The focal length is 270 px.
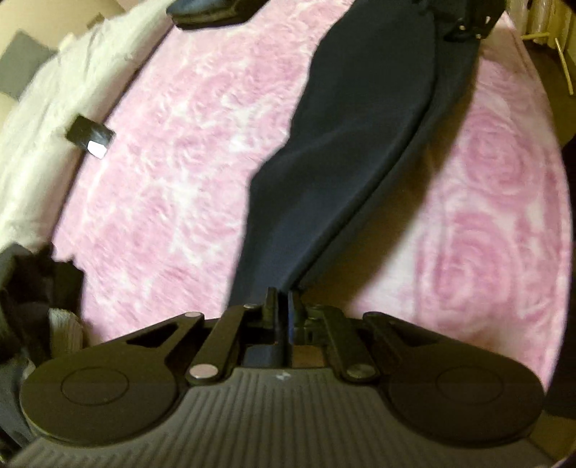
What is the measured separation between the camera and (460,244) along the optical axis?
0.211 metres

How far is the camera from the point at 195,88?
0.432m

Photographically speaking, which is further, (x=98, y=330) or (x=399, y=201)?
(x=98, y=330)

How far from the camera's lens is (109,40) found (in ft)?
2.101

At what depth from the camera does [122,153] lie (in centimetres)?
45.3

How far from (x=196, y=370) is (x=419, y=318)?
0.665 feet

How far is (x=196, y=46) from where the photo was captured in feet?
1.678

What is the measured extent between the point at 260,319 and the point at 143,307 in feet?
0.918

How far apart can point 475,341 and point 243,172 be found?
0.996 ft

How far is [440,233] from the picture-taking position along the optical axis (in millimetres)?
221

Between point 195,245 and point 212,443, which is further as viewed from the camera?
point 195,245

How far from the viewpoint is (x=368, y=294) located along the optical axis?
22.3 cm

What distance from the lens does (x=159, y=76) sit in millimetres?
523

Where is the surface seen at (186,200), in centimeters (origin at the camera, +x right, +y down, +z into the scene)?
(-13.0, -3.9, 33.6)

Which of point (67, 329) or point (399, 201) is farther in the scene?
point (67, 329)

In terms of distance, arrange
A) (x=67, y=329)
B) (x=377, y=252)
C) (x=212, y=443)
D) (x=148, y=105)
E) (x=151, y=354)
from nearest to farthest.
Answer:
(x=212, y=443), (x=151, y=354), (x=377, y=252), (x=67, y=329), (x=148, y=105)

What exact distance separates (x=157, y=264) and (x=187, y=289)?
0.066 metres

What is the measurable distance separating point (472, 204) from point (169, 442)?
0.924 ft

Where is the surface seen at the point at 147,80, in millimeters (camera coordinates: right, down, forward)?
(-350, -382, 541)

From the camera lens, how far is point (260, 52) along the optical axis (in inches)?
15.94

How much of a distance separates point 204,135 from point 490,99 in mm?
394

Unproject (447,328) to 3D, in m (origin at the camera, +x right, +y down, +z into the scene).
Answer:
(0.139, 0.083, 0.188)

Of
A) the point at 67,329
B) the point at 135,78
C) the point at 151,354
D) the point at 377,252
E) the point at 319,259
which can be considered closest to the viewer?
the point at 151,354
